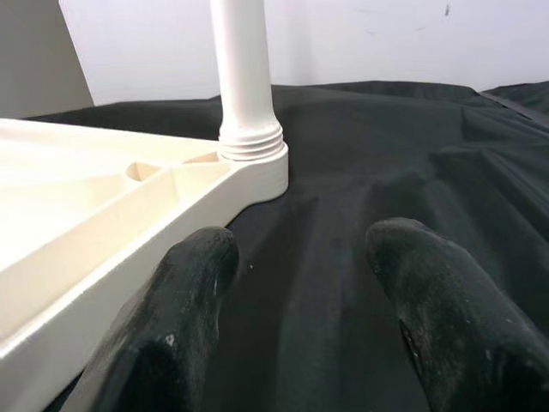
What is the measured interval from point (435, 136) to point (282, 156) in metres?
0.188

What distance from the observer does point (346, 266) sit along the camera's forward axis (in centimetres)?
19.2

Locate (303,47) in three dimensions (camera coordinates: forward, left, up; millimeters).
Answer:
(445, -36, 197)

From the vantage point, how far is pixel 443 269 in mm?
69

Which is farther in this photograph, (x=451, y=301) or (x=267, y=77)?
(x=267, y=77)

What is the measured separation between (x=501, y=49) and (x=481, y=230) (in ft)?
1.058

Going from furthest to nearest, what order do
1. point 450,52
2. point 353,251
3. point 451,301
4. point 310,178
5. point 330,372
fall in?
point 450,52 > point 310,178 > point 353,251 > point 330,372 > point 451,301

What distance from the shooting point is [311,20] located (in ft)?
1.413

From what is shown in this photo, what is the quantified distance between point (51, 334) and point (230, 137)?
16.0 cm

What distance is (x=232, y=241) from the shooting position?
96 millimetres

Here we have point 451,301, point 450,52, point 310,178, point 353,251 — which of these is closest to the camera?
point 451,301

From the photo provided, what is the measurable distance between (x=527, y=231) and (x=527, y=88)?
30.6cm

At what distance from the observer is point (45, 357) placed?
123 mm

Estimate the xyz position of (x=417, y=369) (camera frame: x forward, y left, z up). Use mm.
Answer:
(76, -31, -37)

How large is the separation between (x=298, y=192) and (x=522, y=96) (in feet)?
1.082

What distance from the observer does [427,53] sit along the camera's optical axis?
43.0 cm

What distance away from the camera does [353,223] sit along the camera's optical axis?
230mm

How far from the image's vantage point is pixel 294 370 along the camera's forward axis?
0.457 feet

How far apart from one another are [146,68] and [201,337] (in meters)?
0.490

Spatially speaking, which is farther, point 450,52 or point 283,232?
point 450,52

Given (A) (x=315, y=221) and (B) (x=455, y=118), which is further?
(B) (x=455, y=118)

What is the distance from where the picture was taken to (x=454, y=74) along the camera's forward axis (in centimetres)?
43.6

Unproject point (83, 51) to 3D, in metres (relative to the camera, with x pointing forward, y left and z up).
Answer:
(0.481, 0.266, 0.208)
